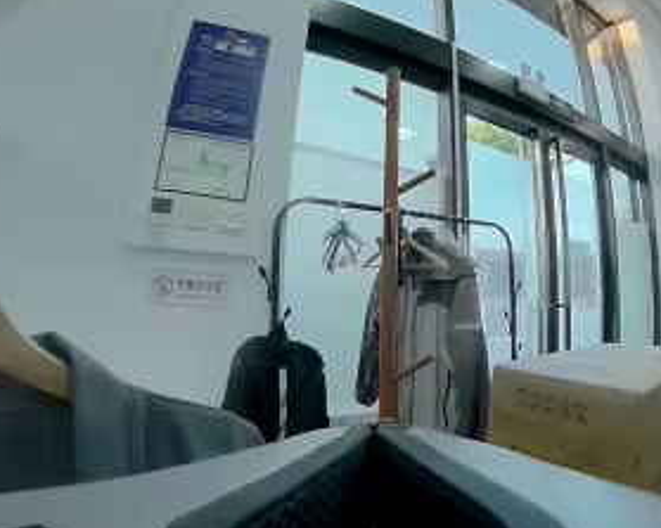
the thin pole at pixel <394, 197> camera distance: 0.73 meters
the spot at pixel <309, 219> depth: 1.53 meters
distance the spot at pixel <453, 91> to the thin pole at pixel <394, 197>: 1.49 meters
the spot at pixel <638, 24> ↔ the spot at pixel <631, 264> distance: 2.85 meters
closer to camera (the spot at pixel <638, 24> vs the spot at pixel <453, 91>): the spot at pixel <453, 91>
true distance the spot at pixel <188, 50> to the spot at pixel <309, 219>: 0.81 meters
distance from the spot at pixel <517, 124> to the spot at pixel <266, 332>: 2.06 meters
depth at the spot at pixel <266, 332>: 1.17 meters
